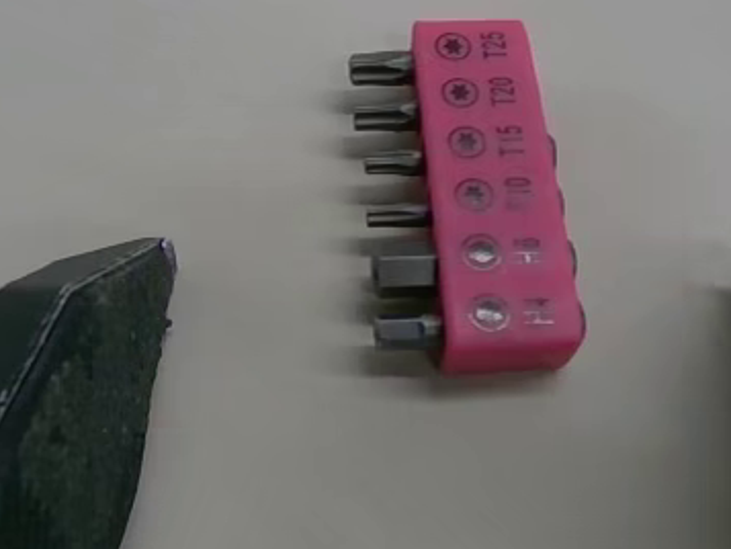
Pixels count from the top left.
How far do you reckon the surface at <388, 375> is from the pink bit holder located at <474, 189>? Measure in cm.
2.6cm.
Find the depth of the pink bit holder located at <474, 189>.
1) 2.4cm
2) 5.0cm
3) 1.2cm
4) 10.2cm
4
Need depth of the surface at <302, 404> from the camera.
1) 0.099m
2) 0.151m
1
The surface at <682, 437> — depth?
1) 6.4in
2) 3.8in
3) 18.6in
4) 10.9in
2
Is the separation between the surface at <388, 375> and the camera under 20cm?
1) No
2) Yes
2
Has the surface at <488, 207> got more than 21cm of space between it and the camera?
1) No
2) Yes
1
